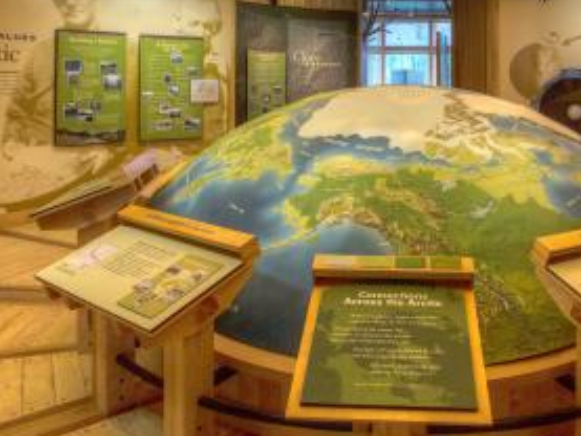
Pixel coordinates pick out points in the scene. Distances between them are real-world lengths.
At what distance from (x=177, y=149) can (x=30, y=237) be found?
2.39 m

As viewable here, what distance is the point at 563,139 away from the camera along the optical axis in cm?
375

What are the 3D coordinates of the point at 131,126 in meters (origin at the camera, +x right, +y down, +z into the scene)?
(-1.85, -1.08, 8.80)

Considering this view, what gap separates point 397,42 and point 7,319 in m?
12.2

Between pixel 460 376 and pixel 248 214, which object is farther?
pixel 248 214

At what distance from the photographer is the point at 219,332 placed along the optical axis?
321cm

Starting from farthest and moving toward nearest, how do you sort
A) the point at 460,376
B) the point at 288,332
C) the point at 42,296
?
the point at 42,296 → the point at 288,332 → the point at 460,376

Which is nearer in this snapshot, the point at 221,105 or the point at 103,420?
the point at 103,420

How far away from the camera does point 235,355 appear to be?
2951 mm

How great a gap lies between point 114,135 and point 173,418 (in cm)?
634

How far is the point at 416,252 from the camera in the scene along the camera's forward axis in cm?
299

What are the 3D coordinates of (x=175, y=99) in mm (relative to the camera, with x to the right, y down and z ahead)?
(-1384, -1460, 9081)

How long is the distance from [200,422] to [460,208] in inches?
55.6

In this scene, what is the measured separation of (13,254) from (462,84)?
585cm

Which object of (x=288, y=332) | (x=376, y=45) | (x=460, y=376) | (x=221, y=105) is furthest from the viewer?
(x=376, y=45)

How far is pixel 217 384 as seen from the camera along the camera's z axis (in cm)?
297

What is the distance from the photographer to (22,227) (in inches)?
314

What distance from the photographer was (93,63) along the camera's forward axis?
8336mm

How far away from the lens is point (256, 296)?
317 cm

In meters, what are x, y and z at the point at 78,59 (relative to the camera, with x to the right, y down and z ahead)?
(-2.28, -1.73, 8.21)

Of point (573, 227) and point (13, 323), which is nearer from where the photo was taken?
point (573, 227)

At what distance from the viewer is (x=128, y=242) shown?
2919 millimetres

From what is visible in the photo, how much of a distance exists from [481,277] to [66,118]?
6.32 m
